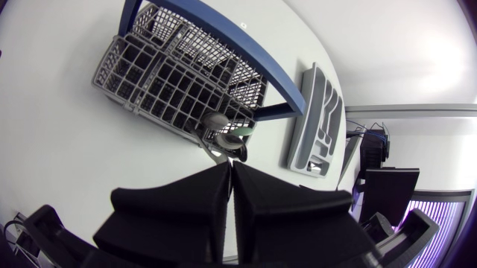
I'm about to grab the spoon. How wide is it? Measure in inches.
Approx. 1 inch.

How far back from the lens is the spoon? Measure in inches.
Approx. 8 inches.

